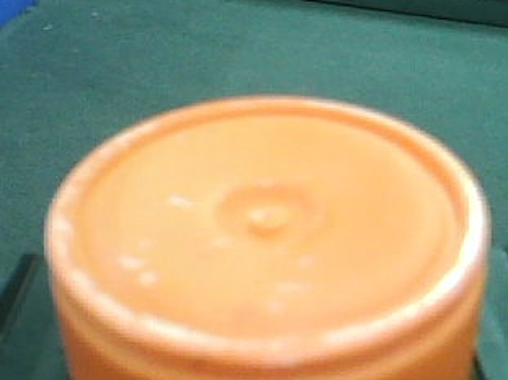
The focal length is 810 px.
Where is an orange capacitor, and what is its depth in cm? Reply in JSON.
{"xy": [267, 261], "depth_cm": 7.5}
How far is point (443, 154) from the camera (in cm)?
9.0
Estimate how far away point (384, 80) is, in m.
0.876
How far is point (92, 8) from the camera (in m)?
0.989
